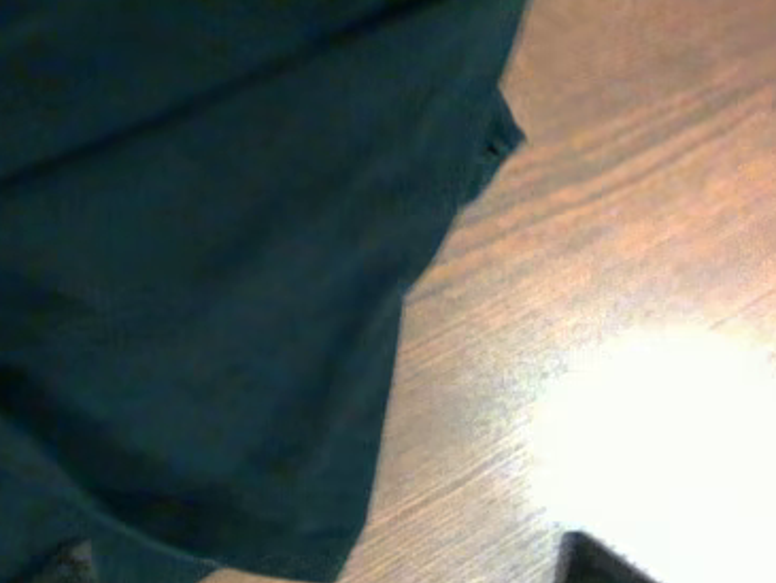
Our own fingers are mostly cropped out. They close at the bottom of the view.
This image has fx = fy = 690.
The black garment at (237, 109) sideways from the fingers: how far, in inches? 1 inch left
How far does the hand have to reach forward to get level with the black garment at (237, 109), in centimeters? about 11 centimeters
